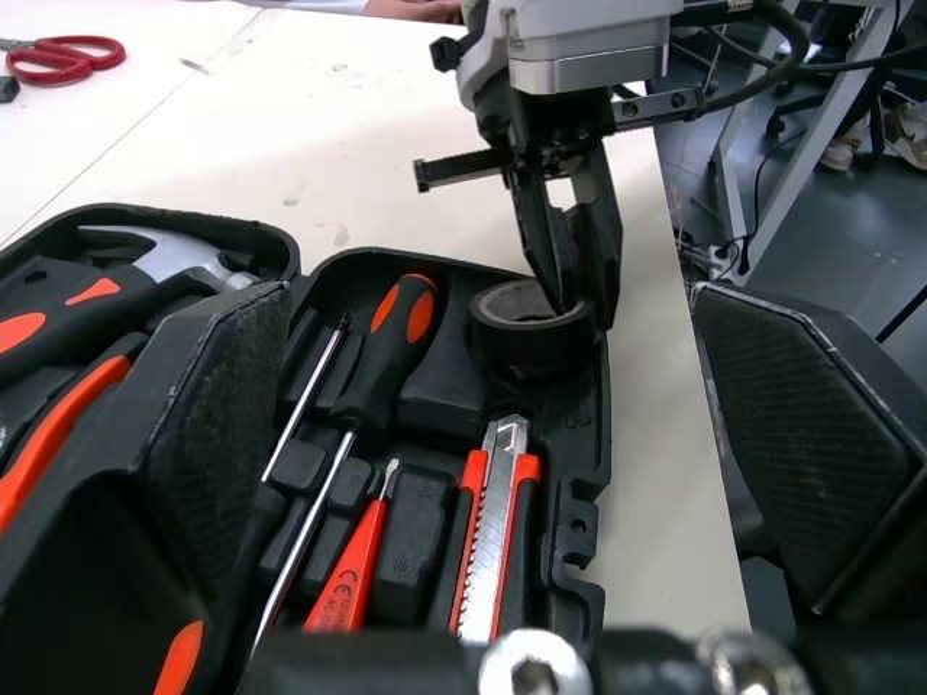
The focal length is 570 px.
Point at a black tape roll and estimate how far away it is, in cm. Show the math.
Location: (523, 339)
Endpoints: (473, 336), (594, 321)
Size in pixels = sqrt((594 - 473)^2 + (336 - 321)^2) = 122 px
True size: about 5.0 cm
Distance = focal length * true size / size in pixels = 570 * 5.0 / 122 = 23.4 cm
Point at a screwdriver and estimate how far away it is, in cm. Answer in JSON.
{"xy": [400, 336], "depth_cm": 24.3}
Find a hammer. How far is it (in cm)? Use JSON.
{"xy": [63, 326], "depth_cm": 22.2}
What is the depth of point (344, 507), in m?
0.191
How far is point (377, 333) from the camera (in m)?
0.246
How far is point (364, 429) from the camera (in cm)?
21.9
